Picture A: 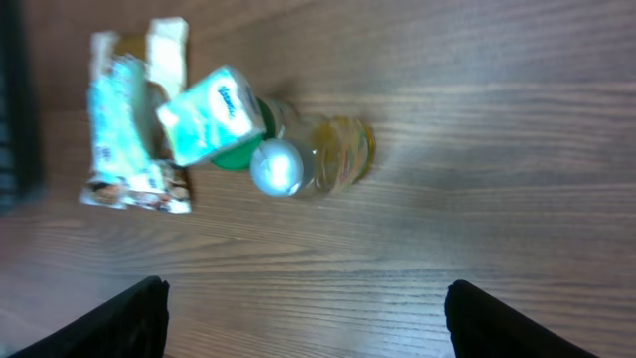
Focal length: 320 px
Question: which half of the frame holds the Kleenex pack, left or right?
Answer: Left.

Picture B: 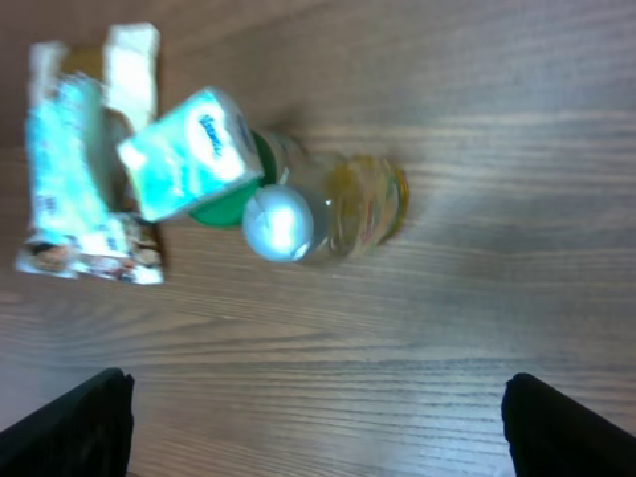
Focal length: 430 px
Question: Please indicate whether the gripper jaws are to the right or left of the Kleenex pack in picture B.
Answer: Right.

